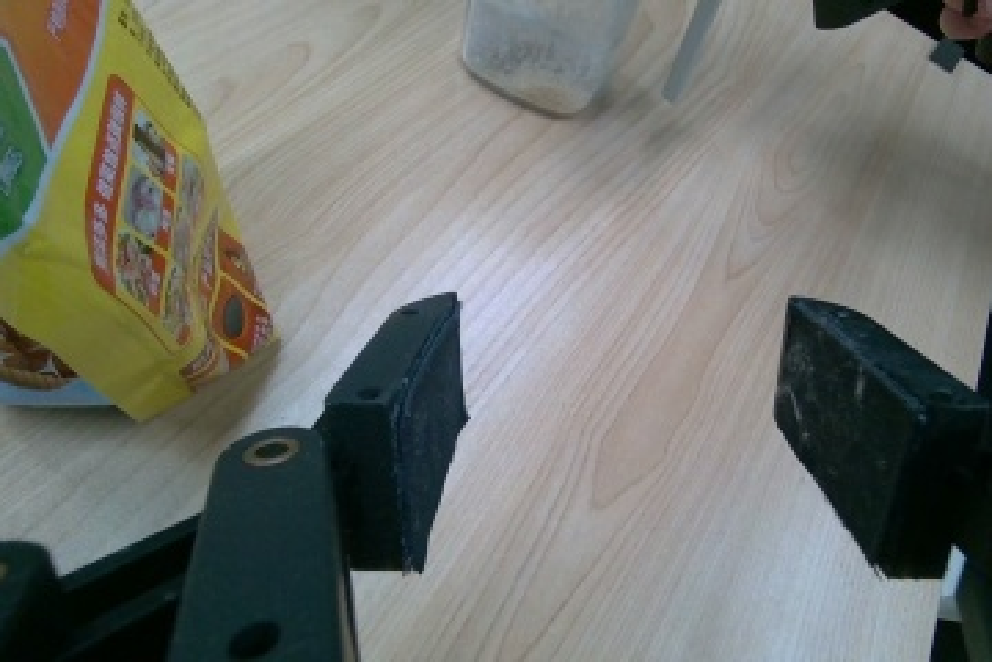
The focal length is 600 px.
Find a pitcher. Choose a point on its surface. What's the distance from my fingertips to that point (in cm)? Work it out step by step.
Where the fingertips would meet: pixel (615, 341), depth ≈ 11.2 cm
Pitcher: pixel (544, 53), depth ≈ 27.4 cm
Ahead = object depth - fingertip depth = 27.4 - 11.2 = 16.2 cm
Right of the fingertips ≈ -1.8 cm
Down from the fingertips ≈ -12.9 cm
Distance = √(ahead² + right² + down²) = √(16.2² + (-1.8)² + (-12.9)²) = 20.8 cm
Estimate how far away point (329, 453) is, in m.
0.072
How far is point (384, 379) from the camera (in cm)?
7.7
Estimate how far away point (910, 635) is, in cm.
21.1
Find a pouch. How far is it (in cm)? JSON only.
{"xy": [100, 219], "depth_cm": 11.3}
